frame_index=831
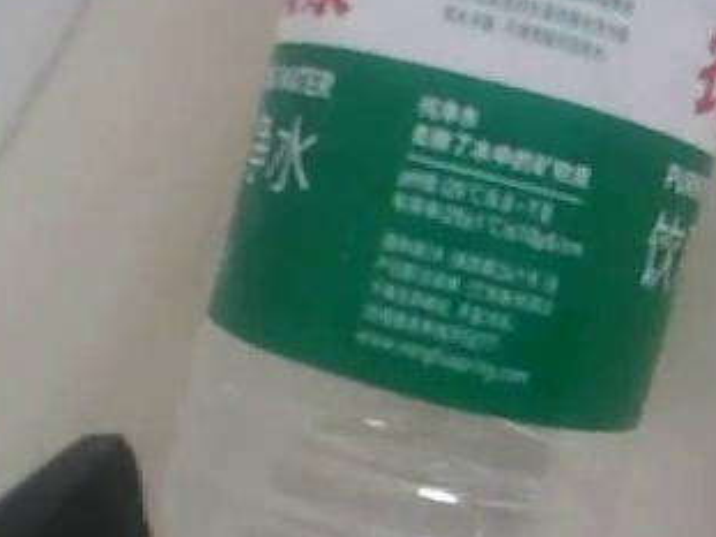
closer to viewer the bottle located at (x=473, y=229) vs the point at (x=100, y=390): the bottle located at (x=473, y=229)
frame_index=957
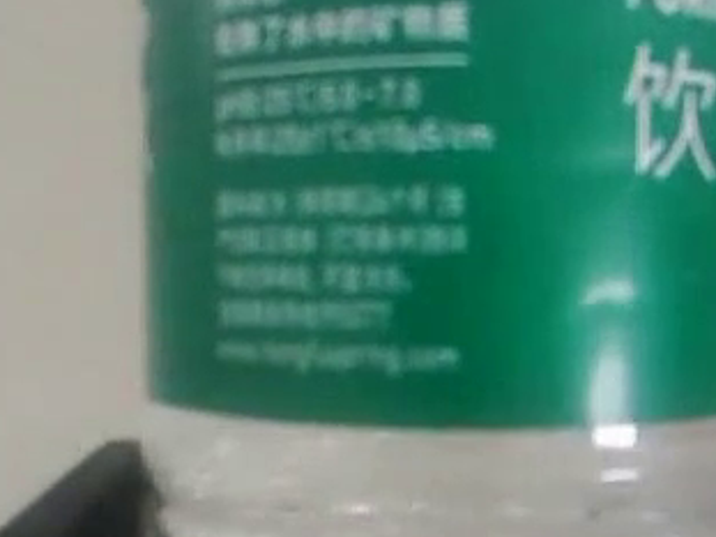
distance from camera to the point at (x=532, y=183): 3 in
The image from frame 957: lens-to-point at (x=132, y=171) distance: 15 in
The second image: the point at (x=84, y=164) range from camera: 16 in
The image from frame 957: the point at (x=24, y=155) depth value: 16 in
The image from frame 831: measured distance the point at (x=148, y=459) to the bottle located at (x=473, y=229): 5 in
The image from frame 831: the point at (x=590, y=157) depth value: 5 in
